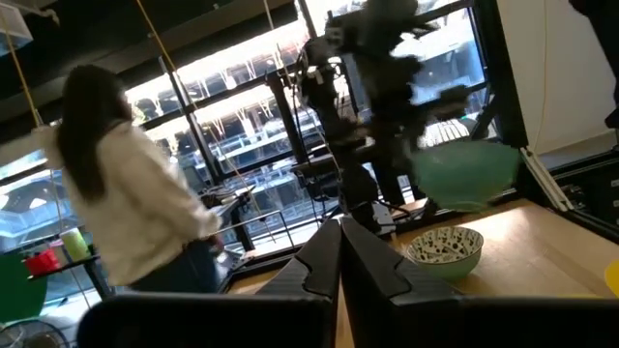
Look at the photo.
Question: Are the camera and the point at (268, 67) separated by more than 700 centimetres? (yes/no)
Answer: No

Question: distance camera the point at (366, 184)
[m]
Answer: 0.730 metres

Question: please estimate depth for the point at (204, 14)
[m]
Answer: 2.931 metres

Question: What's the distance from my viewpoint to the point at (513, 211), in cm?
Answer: 66.2 centimetres

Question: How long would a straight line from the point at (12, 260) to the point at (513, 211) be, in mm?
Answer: 3945 millimetres

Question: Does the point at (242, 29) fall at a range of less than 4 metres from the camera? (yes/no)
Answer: Yes

